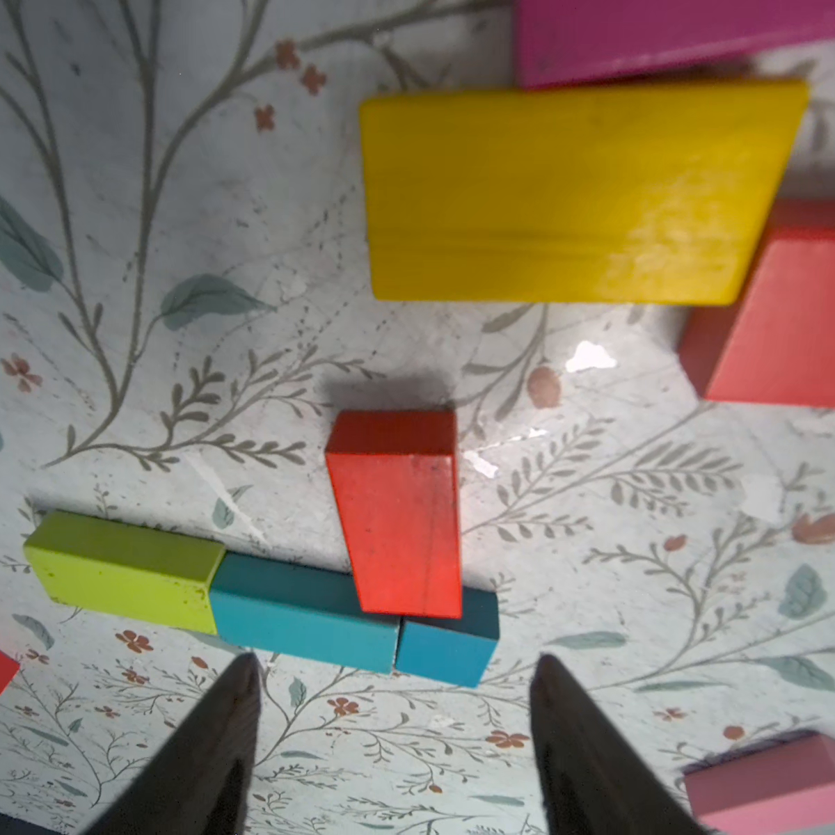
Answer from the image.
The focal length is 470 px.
**With the gripper opened to 73 mm, will the red block at <397, 512> fit between the fingers?**
yes

**Depth of the red block at <397, 512> from the viewer? Measure in mm.**
116

